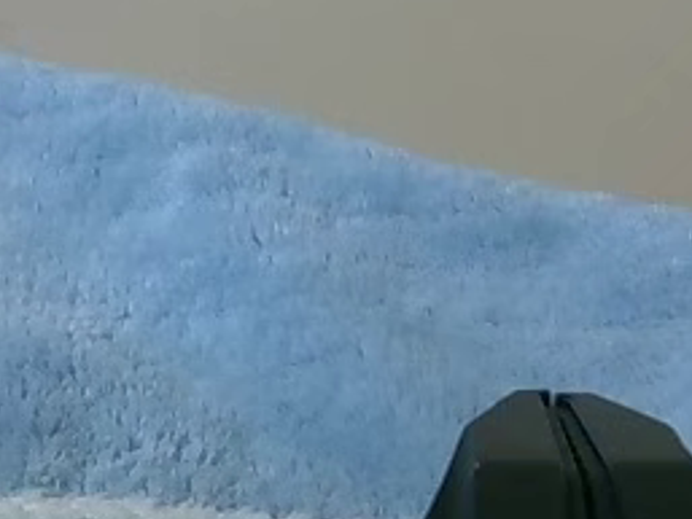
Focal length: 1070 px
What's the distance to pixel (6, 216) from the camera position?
6.6 in

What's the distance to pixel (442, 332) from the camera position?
5.5 in

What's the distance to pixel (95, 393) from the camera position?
5.2 in

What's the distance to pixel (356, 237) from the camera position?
6.1 in

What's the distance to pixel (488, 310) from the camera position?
5.7 in

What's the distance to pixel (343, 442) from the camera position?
4.9 in

